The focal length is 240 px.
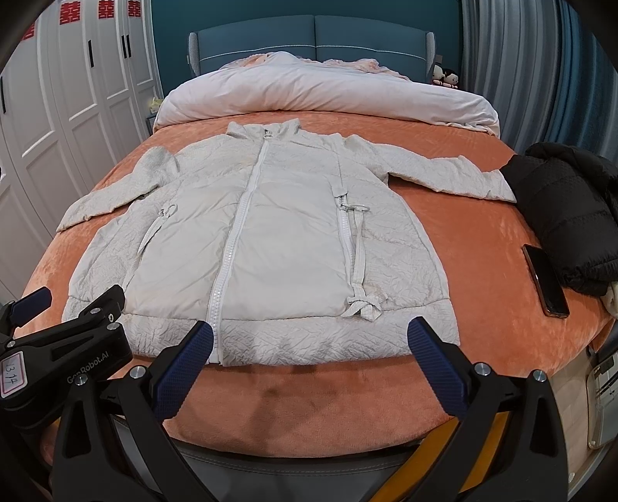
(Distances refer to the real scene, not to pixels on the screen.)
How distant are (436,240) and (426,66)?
183.8 centimetres

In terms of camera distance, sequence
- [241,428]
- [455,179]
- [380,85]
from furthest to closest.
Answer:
[380,85]
[455,179]
[241,428]

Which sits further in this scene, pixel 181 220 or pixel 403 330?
pixel 181 220

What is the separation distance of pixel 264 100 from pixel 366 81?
434 mm

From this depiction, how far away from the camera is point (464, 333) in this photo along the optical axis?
24.4 cm

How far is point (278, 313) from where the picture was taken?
0.23 metres

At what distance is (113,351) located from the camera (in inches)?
3.21

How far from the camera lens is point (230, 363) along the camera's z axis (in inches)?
8.13

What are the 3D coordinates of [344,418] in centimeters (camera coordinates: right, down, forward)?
(3.5, 16.6, 19.3)

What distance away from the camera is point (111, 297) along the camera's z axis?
113 millimetres

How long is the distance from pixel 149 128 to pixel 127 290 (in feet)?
6.53

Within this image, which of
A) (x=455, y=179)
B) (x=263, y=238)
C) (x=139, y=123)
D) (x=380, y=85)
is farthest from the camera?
(x=139, y=123)

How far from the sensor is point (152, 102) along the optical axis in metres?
1.44

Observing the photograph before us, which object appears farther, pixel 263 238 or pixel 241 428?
pixel 263 238

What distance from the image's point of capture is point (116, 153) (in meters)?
1.16

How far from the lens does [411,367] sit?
0.22 m

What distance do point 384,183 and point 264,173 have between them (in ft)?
0.74

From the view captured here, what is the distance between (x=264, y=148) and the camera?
545mm

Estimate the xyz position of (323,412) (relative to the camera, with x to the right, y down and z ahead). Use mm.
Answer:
(15, 160, 198)

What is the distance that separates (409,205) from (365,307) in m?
0.27

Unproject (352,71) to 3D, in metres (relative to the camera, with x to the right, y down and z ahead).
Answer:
(0.219, -0.898, 0.936)

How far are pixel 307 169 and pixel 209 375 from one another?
0.40 m

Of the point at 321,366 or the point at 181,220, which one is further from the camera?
the point at 181,220
